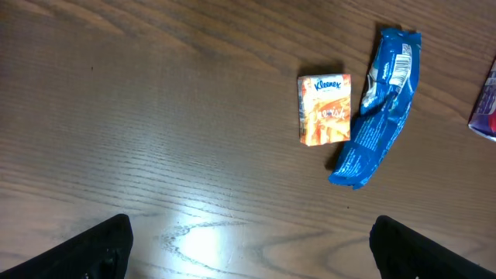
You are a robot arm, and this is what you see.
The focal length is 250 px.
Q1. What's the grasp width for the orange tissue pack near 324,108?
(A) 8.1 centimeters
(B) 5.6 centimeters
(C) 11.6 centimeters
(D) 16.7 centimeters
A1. (B)

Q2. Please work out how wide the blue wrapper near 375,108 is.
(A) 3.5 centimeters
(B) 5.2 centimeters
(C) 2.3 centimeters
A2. (B)

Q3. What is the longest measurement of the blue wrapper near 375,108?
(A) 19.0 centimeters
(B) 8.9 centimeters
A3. (A)

